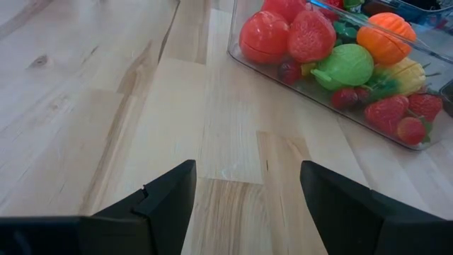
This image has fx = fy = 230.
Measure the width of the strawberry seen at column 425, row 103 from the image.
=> 3.0 cm.
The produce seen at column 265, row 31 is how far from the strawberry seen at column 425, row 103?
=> 16.8 cm.
